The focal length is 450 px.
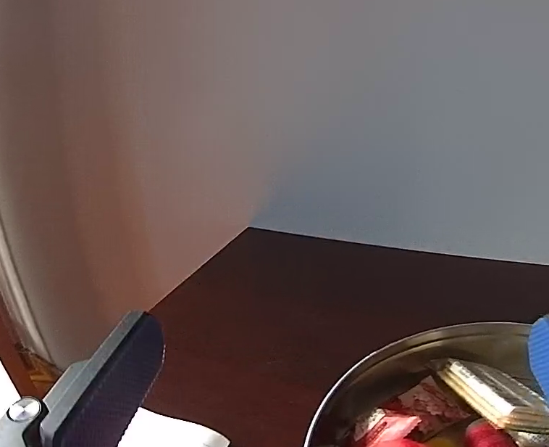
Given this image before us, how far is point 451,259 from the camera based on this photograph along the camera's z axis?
1.734ft

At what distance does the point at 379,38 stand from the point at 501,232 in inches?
10.86

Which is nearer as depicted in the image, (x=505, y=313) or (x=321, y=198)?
(x=505, y=313)

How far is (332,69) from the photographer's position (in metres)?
0.495

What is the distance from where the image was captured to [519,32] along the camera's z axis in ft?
1.274

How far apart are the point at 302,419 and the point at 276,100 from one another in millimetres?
376

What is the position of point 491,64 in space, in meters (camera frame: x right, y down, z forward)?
(0.232, -0.171, 0.417)

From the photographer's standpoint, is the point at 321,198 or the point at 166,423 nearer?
the point at 166,423

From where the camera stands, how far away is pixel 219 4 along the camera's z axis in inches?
20.36

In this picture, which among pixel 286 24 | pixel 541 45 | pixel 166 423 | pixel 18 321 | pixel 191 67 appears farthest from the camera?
pixel 18 321

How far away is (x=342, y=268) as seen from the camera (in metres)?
0.536

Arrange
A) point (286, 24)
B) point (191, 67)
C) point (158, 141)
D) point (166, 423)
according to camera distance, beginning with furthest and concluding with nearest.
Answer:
point (158, 141) > point (191, 67) > point (286, 24) > point (166, 423)

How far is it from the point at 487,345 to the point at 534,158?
0.837ft

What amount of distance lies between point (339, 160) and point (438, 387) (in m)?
0.315

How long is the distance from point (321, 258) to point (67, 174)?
53.1cm

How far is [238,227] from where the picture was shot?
65.6cm

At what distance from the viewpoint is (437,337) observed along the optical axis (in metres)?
0.316

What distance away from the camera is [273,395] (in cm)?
35.5

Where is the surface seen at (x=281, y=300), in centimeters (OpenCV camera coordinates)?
(0.6, 8.4, 48.5)

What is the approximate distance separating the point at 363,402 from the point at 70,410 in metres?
0.267

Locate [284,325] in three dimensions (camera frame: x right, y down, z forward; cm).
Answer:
(0.8, 10.3, 44.4)

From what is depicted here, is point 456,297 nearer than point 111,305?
Yes

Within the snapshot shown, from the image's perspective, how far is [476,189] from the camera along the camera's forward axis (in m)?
0.482
